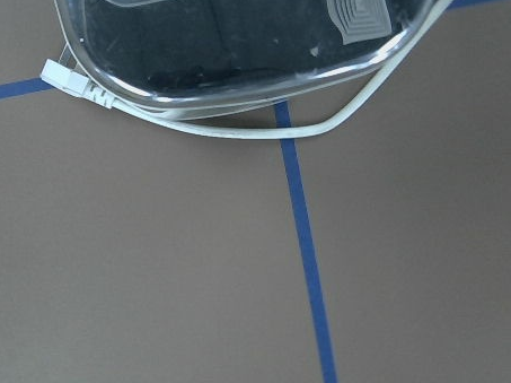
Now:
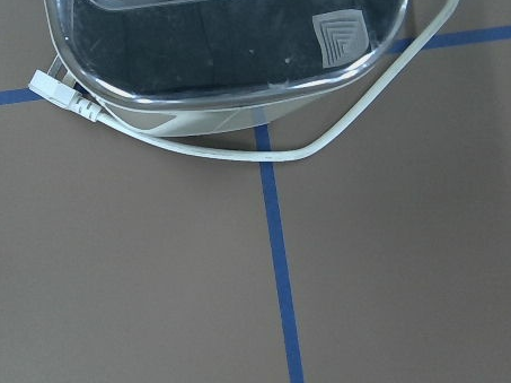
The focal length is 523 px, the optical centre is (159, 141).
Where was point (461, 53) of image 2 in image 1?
[486, 12]
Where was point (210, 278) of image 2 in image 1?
[236, 258]
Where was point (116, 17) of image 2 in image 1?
[132, 14]
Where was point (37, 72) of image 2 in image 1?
[48, 62]
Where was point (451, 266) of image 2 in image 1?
[481, 231]
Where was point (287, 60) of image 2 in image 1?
[314, 48]
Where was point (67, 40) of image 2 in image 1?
[82, 41]
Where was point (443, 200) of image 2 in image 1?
[471, 166]
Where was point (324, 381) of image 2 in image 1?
[355, 352]
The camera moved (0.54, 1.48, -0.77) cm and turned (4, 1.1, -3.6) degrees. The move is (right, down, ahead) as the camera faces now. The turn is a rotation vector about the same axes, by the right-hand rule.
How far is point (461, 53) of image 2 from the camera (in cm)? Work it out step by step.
Same point in image 1: (486, 12)
Lens distortion: small
Without the rotation = (486, 12) rotated by (-4, -1.1, 3.6) degrees = (474, 71)
Disparity in y = 71 - 53 = 18 px
Pixels from centre = 71 - 141 = -70 px
Depth = (focal length × move down - pixels from centre × move ahead) / disparity = (523 × 1.48 - (-70) × (-0.77)) / 18 = (774.04 - 53.9) / 18 = 720.14 / 18 = 40.0 cm
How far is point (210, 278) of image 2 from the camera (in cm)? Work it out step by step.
Same point in image 1: (236, 258)
Lens distortion: small
Without the rotation = (236, 258) rotated by (-4, -1.1, 3.6) degrees = (218, 301)
Disparity in y = 301 - 278 = 23 px
Pixels from centre = 301 - 141 = 160 px
Depth = (focal length × move down - pixels from centre × move ahead) / disparity = (523 × 1.48 - 160 × (-0.77)) / 23 = (774.04 - (-123.2)) / 23 = 897.24 / 23 = 39.0 cm
